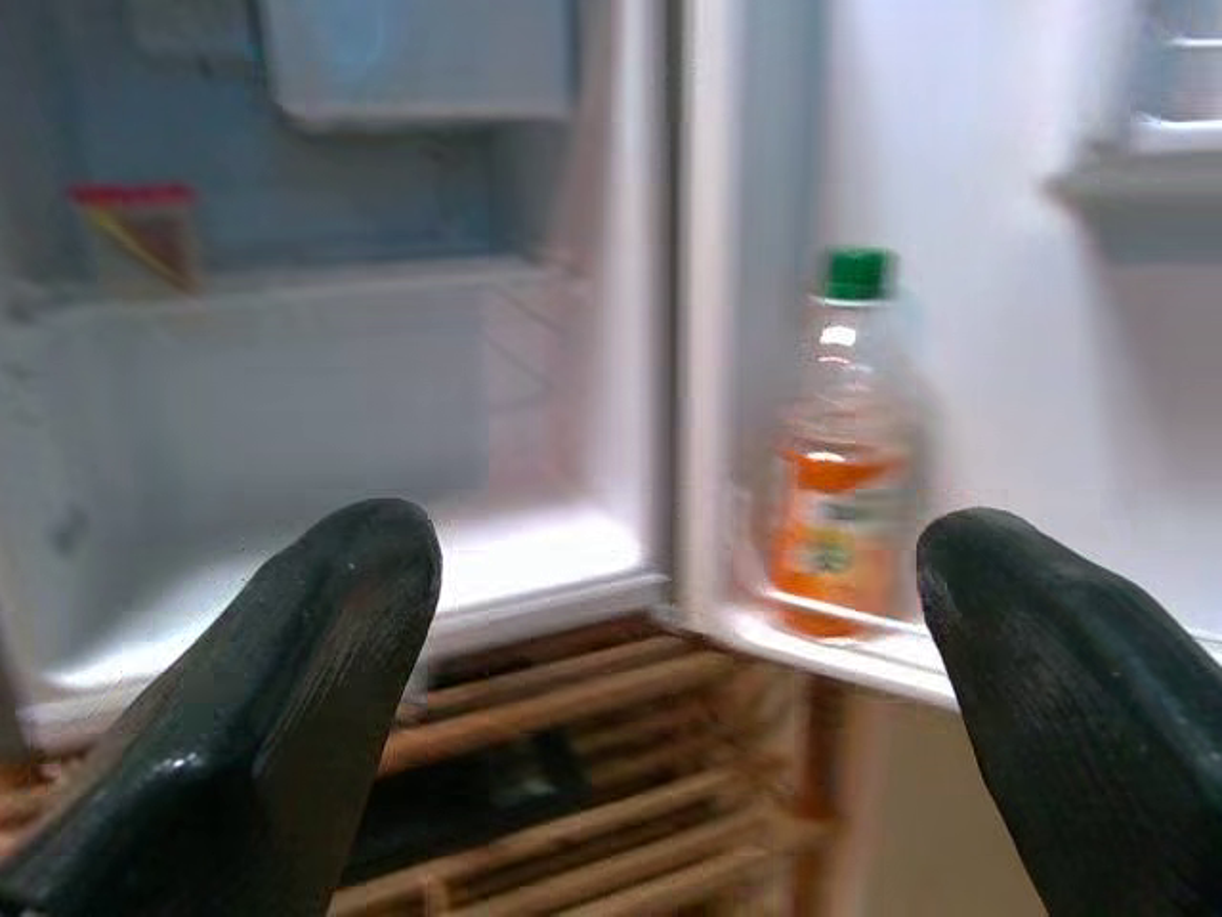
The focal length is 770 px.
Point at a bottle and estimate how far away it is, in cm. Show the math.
Position in the image: (846, 430)
Opposite edges: (835, 603), (859, 249)
Size in pixels = √((859 - 835)² + (603 - 249)²) = 355 px
True size ≈ 17.3 cm
Distance = focal length · true size / size in pixels = 770 · 17.3 / 355 = 37.5 cm
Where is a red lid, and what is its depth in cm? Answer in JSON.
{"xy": [96, 195], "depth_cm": 45.5}
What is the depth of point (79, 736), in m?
0.42
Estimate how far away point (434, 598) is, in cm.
10.4
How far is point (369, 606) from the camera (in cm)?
7.8
